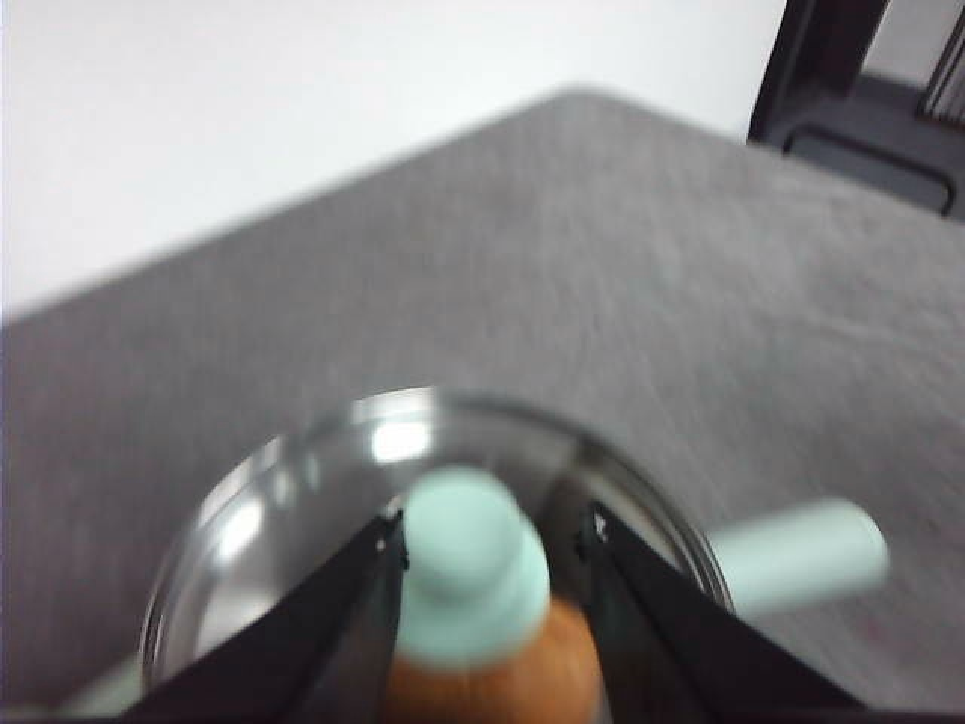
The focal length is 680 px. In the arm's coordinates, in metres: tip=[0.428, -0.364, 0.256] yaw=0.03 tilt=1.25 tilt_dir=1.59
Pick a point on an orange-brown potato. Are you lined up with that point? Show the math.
Orange-brown potato: at (492, 677)
Going straight down, the gripper lands at: (492, 718)
Gap right in the picture ~ 0.000 m
Gap up in the picture ~ 0.009 m
Picture right, in the arm's axes = (cos(yaw), sin(yaw)) = (cos(0.03), sin(0.03)) = (1.000, 0.030)
Picture up, in the arm's axes = (-sin(yaw), cos(yaw)) = (-0.030, 1.000)
Move = gap right * picture right + gap up * picture up = 0.000 * (1.000, 0.030) + 0.009 * (-0.030, 1.000) = (0.000, 0.009) m
Target = tip + move = (0.428, -0.364) + (0.000, 0.009) = (0.428, -0.355) m
Distance to move = sqrt(0.000**2 + 0.009**2) = 0.009 m
Lined up (within 0.02 m)? 0.009 < 0.02, so yes
